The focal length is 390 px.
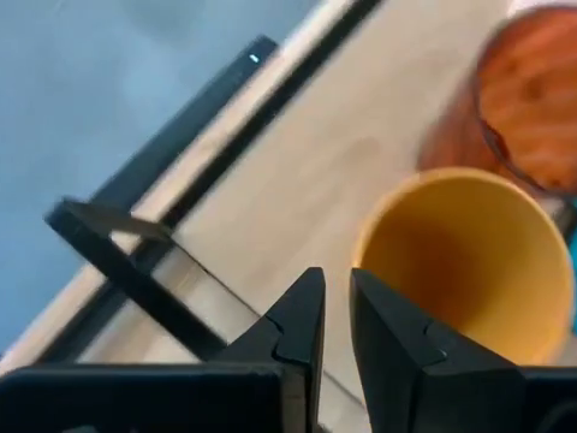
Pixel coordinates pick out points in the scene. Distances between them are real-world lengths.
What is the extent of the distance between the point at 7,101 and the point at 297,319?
1.421 m

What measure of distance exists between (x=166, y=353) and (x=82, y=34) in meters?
1.233

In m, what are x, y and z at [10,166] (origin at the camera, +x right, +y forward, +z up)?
(-0.801, 1.152, 0.144)

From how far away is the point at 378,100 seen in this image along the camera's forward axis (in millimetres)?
279

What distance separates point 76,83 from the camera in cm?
118.4

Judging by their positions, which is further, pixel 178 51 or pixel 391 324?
pixel 178 51

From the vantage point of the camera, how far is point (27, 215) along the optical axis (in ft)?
3.726

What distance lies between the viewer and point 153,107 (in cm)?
117.2

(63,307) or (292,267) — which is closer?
(292,267)

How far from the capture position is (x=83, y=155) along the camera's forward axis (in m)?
1.155

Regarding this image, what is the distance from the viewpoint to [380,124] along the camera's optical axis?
10.86 inches

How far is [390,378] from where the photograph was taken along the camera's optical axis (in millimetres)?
68

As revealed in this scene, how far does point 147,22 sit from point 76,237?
127.7cm

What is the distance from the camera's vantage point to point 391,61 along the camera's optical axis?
284 millimetres

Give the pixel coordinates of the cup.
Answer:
(467, 259)

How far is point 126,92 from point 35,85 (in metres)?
0.268

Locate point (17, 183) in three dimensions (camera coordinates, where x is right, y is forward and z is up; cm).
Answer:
(-77.7, 114.6, 9.5)

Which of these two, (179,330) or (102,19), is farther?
(102,19)
